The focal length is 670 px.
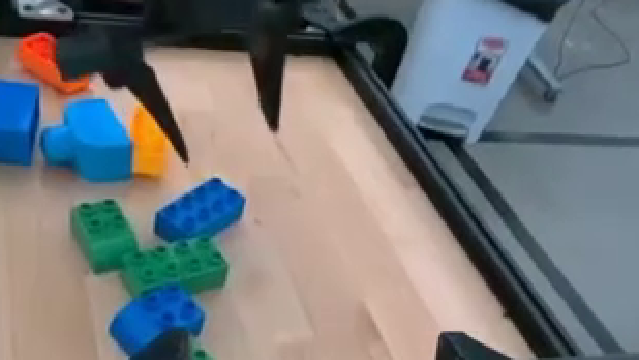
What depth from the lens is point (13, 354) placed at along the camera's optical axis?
353 millimetres

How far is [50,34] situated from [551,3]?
180.5 centimetres

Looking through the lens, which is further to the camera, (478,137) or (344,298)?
(478,137)

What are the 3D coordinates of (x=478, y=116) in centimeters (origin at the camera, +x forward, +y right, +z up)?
(238.1, 53.8, 21.0)

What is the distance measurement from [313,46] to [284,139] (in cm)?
17.7

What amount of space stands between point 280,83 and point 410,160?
20.5 centimetres

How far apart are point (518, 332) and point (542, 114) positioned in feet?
8.12

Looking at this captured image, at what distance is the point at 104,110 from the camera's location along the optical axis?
0.51 metres

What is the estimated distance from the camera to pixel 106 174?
0.48 metres

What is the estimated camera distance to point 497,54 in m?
2.20

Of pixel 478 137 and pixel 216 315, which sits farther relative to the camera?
pixel 478 137

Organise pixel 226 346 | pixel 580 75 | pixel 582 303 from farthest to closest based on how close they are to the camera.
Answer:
1. pixel 580 75
2. pixel 582 303
3. pixel 226 346

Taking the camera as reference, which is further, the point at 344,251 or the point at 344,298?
the point at 344,251

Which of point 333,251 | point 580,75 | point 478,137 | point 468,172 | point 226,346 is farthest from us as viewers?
point 580,75

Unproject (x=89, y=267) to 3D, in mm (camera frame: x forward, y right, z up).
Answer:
(420, -150, -57)

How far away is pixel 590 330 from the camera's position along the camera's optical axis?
72.84 inches

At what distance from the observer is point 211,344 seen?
401mm

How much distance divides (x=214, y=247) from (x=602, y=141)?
8.649 ft

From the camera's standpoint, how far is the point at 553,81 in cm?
296.5

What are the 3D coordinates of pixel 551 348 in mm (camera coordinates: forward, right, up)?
(469, 159, -118)

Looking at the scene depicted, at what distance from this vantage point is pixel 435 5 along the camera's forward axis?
7.079 feet

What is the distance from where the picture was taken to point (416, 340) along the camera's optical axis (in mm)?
455

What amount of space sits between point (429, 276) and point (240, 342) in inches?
6.67
